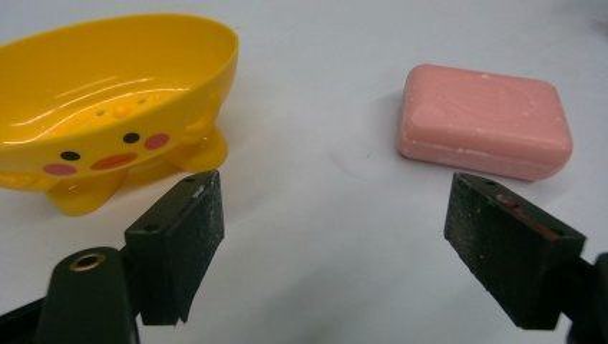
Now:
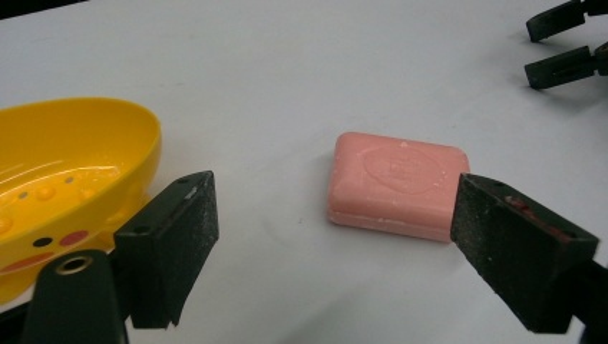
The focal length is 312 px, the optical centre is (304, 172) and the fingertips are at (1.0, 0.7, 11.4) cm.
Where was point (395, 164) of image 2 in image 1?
[477, 93]
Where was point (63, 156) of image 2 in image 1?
[136, 76]
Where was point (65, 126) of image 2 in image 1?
[140, 45]
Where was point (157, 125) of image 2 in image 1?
[234, 40]
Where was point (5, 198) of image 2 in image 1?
[83, 115]
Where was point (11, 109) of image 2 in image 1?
[92, 23]
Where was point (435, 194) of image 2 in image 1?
[524, 122]
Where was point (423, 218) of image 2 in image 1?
[511, 147]
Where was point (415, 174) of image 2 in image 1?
[500, 103]
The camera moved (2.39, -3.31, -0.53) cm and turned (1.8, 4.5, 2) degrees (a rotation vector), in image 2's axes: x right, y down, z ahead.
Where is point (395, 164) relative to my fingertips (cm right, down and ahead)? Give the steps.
In image 1: (477, 93)
Lens distortion: small
With the camera's turn undone = (477, 93) rotated by (-1.8, -4.5, -2) degrees = (443, 101)
Disparity in y = 101 - 164 = -63 px
Pixels from centre = 101 - 172 = -71 px
Depth = (focal length * move down - pixels from centre * move ahead) / disparity = (312 * (-3.31) - (-71) * (-0.53)) / (-63) = (-1032.72 - 37.63) / (-63) = -1070.35 / (-63) = 17.0 cm
Right of the camera = (x - centre x) * depth / focal length = (395 - 304) * 17.0 / 312 = 5.0 cm
Down from the camera = (y - centre y) * depth / focal length = (164 - 172) * 17.0 / 312 = -0.4 cm
Offset = (right, down, depth) - fingertips = (5.0, -0.4, 17.0) - (1.0, 0.7, 11.4) = (4.0, -1.1, 5.6) cm
Between the fingers? no
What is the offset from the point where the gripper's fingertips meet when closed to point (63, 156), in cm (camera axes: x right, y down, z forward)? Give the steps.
In image 1: (136, 76)
Lens distortion: small
With the camera's turn undone = (136, 76) rotated by (-1.8, -4.5, -2) degrees = (101, 89)
Disparity in y = 89 - 156 = -67 px
Pixels from centre = 89 - 172 = -83 px
Depth = (focal length * move down - pixels from centre * move ahead) / disparity = (312 * (-3.31) - (-83) * (-0.53)) / (-67) = (-1032.72 - 43.99) / (-67) = -1076.71 / (-67) = 16.1 cm
Right of the camera = (x - centre x) * depth / focal length = (63 - 304) * 16.1 / 312 = -12.4 cm
Down from the camera = (y - centre y) * depth / focal length = (156 - 172) * 16.1 / 312 = -0.8 cm
Offset = (right, down, depth) - fingertips = (-12.4, -0.8, 16.1) - (1.0, 0.7, 11.4) = (-13.4, -1.5, 4.7) cm
Between the fingers? no
